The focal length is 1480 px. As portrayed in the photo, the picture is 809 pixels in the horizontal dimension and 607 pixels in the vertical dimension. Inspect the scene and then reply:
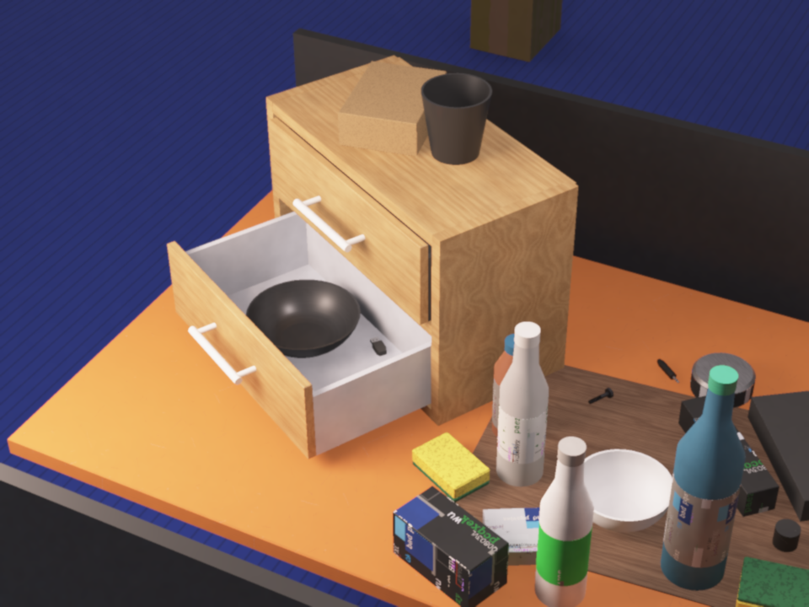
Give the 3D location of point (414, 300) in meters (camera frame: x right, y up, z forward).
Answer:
(0.012, 0.004, 1.872)

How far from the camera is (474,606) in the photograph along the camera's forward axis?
172.2 cm

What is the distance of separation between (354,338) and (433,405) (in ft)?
0.62

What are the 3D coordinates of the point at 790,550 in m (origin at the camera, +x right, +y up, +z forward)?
(0.465, -0.298, 1.785)

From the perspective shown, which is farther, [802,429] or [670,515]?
[802,429]

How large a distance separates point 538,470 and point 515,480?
0.03 meters

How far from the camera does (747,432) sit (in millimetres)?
1954

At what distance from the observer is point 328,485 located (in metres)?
1.89

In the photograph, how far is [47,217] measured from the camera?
159.19 inches

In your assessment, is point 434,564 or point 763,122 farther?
point 763,122

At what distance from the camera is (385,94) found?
1968 mm

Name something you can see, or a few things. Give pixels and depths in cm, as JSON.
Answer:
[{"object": "sponge", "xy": [451, 467], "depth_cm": 186.9}, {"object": "plug", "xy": [378, 346], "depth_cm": 205.4}]

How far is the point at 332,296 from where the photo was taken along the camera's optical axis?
6.927 feet

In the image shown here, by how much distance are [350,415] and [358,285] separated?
265mm

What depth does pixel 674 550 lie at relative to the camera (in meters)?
1.72

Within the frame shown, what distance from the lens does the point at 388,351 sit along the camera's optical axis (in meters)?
2.06

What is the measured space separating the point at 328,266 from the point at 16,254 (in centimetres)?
196.8

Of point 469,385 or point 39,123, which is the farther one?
point 39,123
